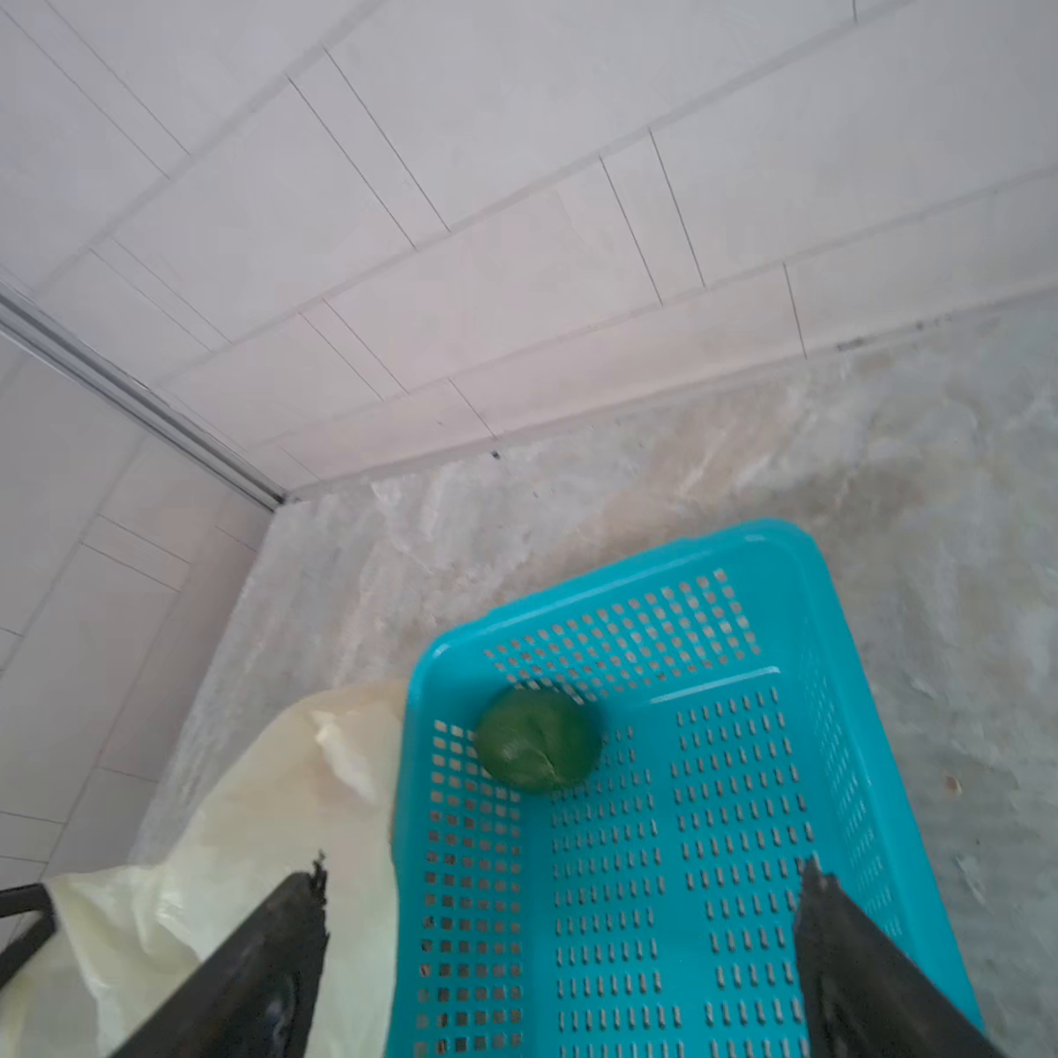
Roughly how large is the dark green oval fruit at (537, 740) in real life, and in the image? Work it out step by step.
Physical span ~ 7.6 cm
Opposite edges: (485, 714), (592, 768)
Apparent span = sqrt((592 - 485)**2 + (768 - 714)**2) = 120 px
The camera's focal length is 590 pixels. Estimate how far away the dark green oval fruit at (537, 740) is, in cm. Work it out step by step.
Depth = focal length * physical span / apparent span = 590 * 7.6 / 120 = 37.4 cm
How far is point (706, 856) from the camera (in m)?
0.35
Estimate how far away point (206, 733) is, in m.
0.67
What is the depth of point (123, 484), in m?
0.70
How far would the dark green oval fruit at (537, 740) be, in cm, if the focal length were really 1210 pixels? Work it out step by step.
Depth = focal length * physical span / apparent span = 1210 * 7.6 / 120 = 76.6 cm
